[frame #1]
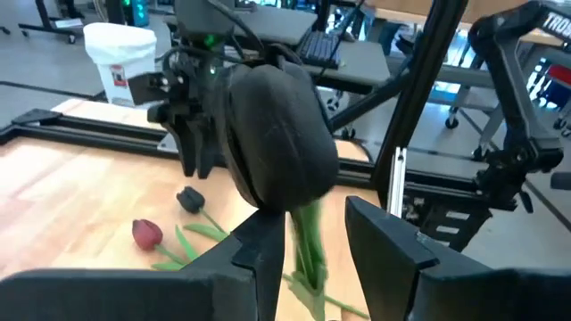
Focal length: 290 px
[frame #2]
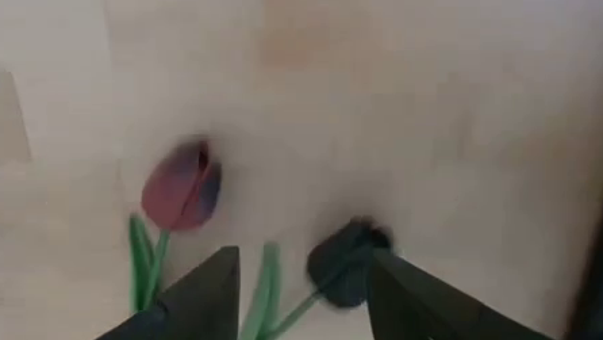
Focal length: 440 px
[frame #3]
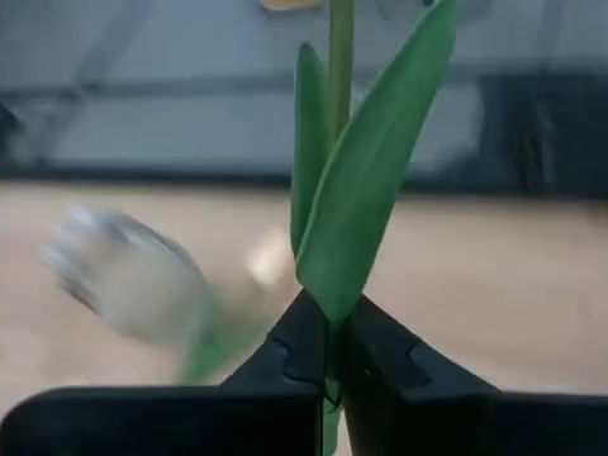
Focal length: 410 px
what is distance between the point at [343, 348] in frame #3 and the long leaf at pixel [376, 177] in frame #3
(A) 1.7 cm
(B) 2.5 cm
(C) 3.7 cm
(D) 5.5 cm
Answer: (C)
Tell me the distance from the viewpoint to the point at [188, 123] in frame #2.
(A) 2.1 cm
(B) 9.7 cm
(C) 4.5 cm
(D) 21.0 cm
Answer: (D)
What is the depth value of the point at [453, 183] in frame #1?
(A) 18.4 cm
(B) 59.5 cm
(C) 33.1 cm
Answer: (B)
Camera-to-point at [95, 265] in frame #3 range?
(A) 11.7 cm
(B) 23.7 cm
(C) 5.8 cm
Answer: (B)
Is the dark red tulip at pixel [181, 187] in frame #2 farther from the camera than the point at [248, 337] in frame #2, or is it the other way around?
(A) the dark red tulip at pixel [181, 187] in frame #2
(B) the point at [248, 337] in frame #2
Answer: (B)
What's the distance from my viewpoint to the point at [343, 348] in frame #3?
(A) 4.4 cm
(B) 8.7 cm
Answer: (B)
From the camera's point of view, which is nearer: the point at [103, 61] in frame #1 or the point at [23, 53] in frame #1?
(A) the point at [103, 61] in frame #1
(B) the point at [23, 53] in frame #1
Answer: (A)
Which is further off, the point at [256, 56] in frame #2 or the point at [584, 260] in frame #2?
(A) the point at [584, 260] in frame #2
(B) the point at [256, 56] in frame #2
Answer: (A)
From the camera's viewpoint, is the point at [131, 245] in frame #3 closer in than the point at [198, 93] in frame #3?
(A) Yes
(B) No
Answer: (A)
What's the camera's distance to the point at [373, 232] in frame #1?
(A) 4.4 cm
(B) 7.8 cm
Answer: (B)
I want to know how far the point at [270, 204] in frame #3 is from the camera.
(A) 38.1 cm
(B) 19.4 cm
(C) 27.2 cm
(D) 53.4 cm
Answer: (A)
